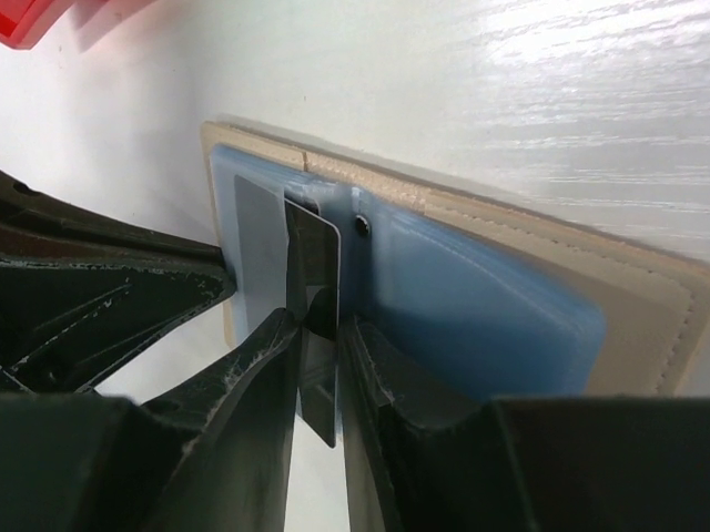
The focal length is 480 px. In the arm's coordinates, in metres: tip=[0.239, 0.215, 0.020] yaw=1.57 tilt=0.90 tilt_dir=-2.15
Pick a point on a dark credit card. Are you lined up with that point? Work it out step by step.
Dark credit card: pixel (313, 255)
Going straight down, the gripper lands at: (318, 322)
Error right in the image ≈ -0.004 m
Error up in the image ≈ 0.021 m
Image right, in the arm's axes = (cos(yaw), sin(yaw)) = (cos(1.57), sin(1.57)) = (0.001, 1.000)
Image up, in the arm's axes = (-sin(yaw), cos(yaw)) = (-1.000, 0.001)
Move = error right * image right + error up * image up = -0.004 * (0.001, 1.000) + 0.021 * (-1.000, 0.001) = (-0.021, -0.004) m
New position = tip + move = (0.239, 0.215) + (-0.021, -0.004) = (0.218, 0.211) m
Length of the move = sqrt((-0.021)^2 + (-0.004)^2) = 0.021 m
Lined up (within 0.02 m)? 0.021 >= 0.02, so no
